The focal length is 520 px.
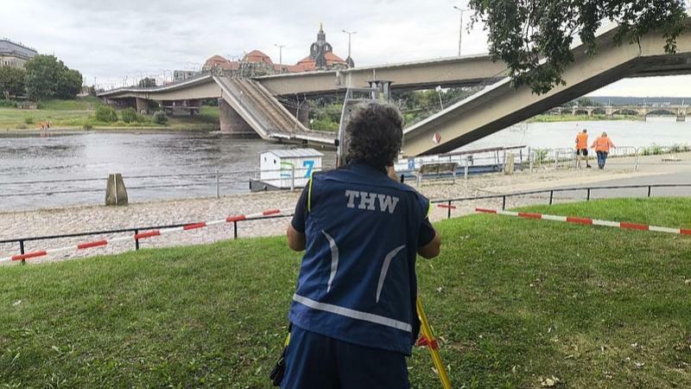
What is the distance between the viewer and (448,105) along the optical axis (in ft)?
105

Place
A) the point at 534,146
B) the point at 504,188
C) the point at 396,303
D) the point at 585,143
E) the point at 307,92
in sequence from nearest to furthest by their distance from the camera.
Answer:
the point at 396,303 → the point at 504,188 → the point at 585,143 → the point at 534,146 → the point at 307,92

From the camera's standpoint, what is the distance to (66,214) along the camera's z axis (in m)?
14.7

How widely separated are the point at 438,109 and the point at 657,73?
12.9 meters

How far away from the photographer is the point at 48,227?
13.1m

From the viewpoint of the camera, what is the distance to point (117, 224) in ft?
44.3

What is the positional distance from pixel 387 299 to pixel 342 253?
0.29 metres

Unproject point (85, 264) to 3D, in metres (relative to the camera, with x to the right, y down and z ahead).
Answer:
(-3.78, 1.02, 7.50)

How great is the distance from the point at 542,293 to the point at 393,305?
4.20 meters

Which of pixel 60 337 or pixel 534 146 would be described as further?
pixel 534 146

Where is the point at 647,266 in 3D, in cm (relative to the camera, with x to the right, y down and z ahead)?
(398, 95, 682)

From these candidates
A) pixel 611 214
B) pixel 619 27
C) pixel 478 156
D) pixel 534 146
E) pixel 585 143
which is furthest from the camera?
pixel 534 146

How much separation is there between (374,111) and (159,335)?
11.4 feet

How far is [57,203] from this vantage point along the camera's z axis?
65.5 feet

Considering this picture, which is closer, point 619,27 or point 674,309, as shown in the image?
point 674,309

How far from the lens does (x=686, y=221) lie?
9859 mm

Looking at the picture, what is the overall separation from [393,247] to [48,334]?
4.05m

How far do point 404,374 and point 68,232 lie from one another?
12.3m

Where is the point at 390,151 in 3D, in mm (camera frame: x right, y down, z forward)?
(222, -209, 2533)

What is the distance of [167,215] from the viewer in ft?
47.8

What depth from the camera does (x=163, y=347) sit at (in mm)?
4613

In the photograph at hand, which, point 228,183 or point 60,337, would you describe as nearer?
point 60,337

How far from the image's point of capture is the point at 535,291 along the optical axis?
6.01 meters
